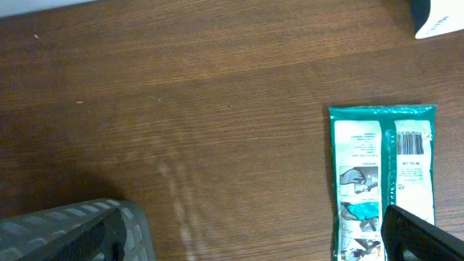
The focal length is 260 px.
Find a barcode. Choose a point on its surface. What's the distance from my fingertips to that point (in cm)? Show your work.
Where the fingertips would meet: pixel (253, 222), depth ≈ 9.5 cm
Barcode: pixel (409, 137), depth ≈ 34.7 cm
Ahead = object depth - fingertip depth = 34.7 - 9.5 = 25.2 cm
Right of the fingertips ≈ 20.6 cm
Down from the fingertips ≈ -2.3 cm
Total distance = sqrt(ahead^2 + right^2 + down^2) = sqrt(25.2^2 + 20.6^2 + (-2.3)^2) = 32.6 cm
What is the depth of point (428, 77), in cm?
36.4
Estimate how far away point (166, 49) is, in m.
0.393
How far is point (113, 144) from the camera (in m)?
0.393
